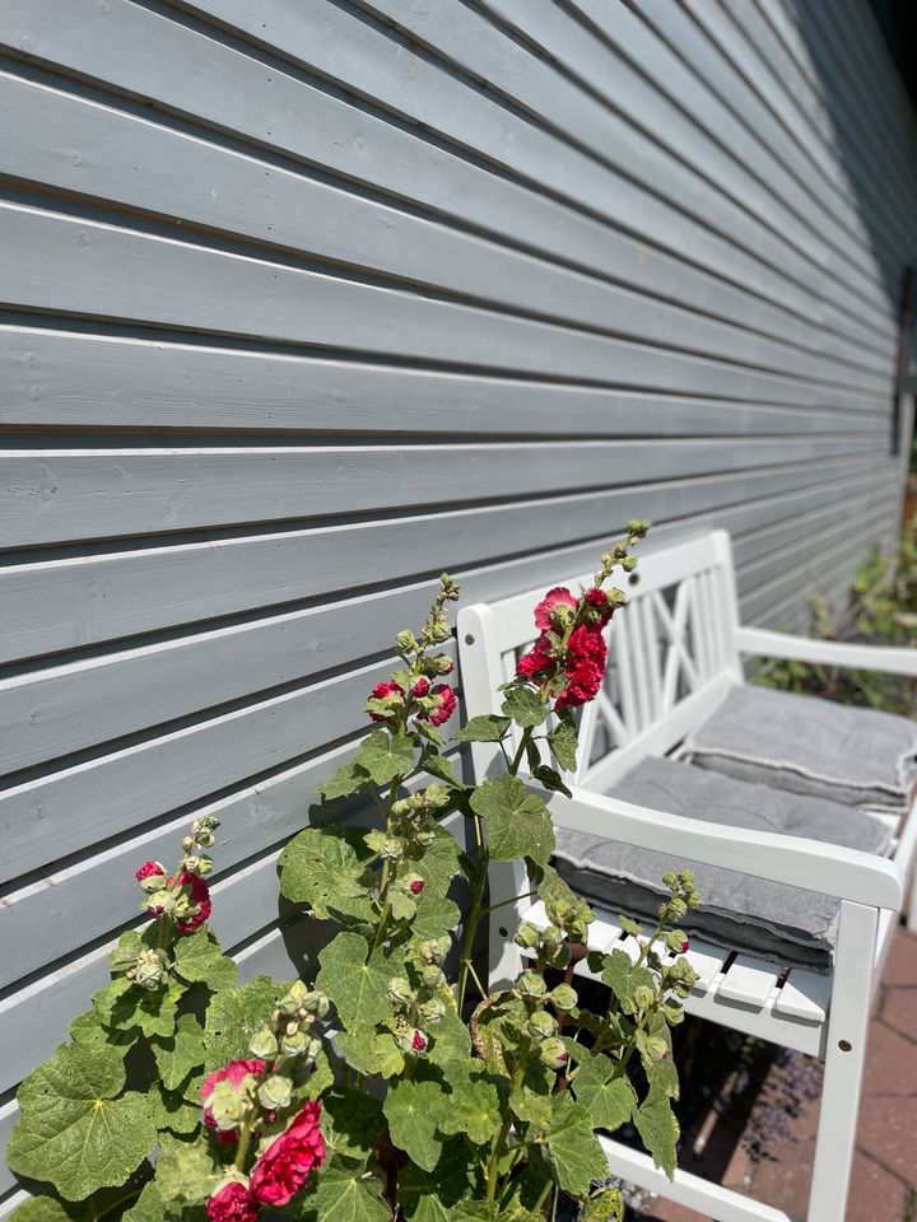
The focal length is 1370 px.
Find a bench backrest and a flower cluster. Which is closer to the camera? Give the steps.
Bench backrest: pixel (642, 656), depth ≈ 247.0 cm
Flower cluster: pixel (575, 634), depth ≈ 161.0 cm
Compare the depths: 161.0 < 247.0
Closer: flower cluster
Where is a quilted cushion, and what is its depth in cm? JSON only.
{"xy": [720, 886], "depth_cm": 187.0}
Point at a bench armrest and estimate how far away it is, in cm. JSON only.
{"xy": [736, 848], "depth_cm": 170.2}
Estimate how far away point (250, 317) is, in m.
1.519
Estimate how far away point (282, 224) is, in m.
1.539
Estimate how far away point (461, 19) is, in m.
1.765
